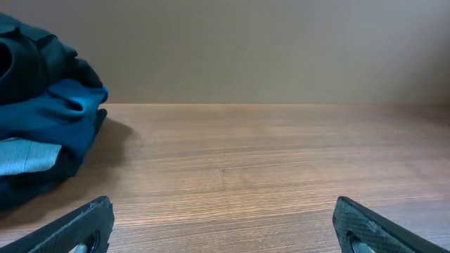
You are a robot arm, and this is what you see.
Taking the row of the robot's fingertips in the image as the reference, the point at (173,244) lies below it.
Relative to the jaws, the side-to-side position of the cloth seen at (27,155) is 9.4in to the left.
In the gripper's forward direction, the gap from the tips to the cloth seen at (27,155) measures 6.2in.
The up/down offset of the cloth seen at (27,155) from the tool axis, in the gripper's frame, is 3.1in down.
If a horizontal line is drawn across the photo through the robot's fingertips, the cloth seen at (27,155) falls above it.
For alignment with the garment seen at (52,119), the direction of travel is left.
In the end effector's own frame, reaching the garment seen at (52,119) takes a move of 9.0in to the left, 2.0in down and 7.9in forward.
